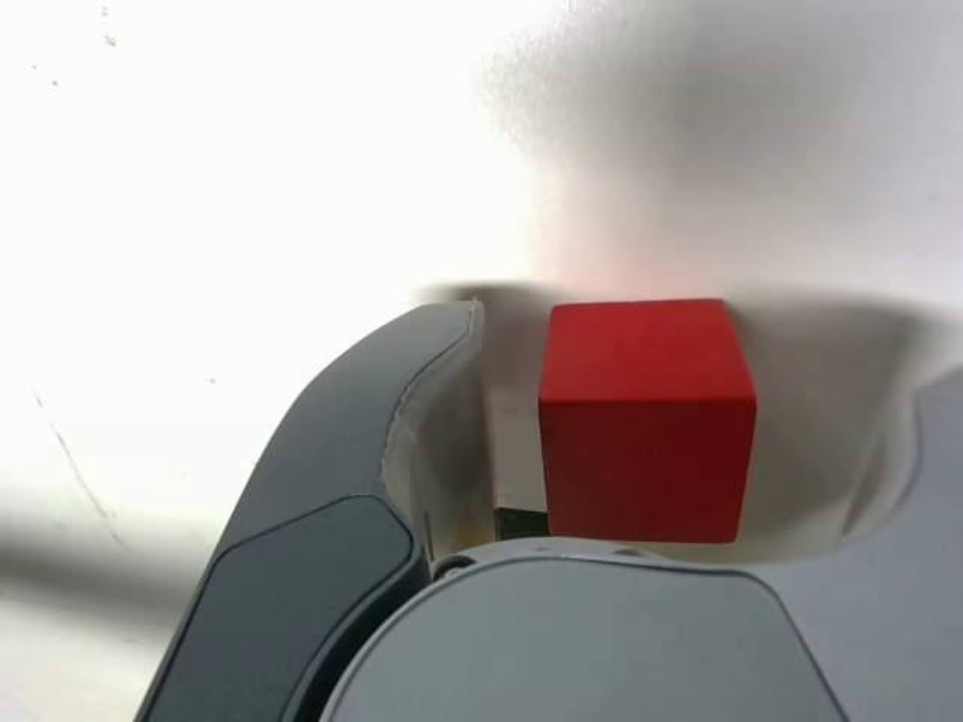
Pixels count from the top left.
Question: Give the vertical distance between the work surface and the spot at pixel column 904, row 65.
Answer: 0.0 cm

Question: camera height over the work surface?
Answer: 12.9 cm

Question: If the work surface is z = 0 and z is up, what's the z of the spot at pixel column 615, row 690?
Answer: 10.2 cm

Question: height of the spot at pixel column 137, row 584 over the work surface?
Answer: 0.0 cm

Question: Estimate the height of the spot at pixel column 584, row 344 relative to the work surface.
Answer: 2.1 cm

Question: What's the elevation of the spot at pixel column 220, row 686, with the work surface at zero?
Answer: 10.4 cm

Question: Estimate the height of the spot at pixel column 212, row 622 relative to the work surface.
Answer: 9.8 cm

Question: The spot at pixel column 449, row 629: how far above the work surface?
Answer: 9.8 cm

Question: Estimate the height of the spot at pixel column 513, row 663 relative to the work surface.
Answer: 10.1 cm

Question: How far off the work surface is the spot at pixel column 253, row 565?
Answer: 9.1 cm

